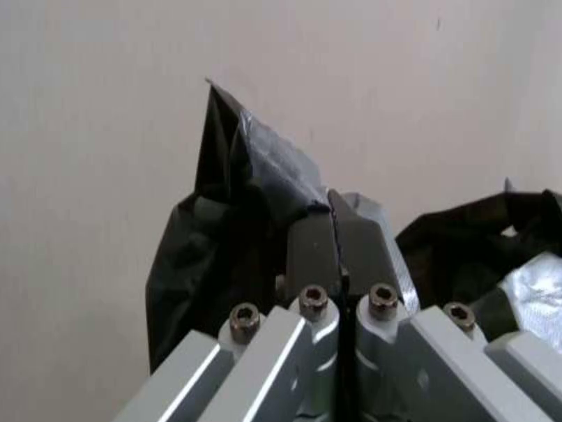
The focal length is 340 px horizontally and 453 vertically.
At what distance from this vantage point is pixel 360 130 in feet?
1.74

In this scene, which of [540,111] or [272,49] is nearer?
[272,49]

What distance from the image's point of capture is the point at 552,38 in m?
0.70

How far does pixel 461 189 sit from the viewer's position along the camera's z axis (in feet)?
2.29

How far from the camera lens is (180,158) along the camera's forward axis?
41.4 cm

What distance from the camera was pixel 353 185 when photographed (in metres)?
0.55

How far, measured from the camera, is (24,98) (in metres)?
0.33

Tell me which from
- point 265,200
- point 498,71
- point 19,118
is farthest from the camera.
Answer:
point 498,71

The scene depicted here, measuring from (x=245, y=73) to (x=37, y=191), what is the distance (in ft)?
0.79

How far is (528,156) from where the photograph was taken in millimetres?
788

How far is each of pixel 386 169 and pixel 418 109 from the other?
0.310 feet

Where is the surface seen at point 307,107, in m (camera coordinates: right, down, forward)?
(0.039, -0.108, 0.474)

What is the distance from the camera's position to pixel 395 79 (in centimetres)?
53.4

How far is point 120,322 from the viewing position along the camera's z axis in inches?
17.31

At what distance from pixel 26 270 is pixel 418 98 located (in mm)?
570

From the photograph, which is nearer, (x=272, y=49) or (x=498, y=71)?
(x=272, y=49)

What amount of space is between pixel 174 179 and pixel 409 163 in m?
0.40

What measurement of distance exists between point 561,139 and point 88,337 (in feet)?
3.55

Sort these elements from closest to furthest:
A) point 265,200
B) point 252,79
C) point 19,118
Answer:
point 265,200 < point 19,118 < point 252,79

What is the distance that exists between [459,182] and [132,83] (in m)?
0.62

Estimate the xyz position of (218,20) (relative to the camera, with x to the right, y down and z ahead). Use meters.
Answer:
(-0.069, -0.161, 0.389)

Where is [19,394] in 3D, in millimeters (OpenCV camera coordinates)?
(-298, 157, 407)

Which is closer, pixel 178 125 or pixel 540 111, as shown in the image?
pixel 178 125
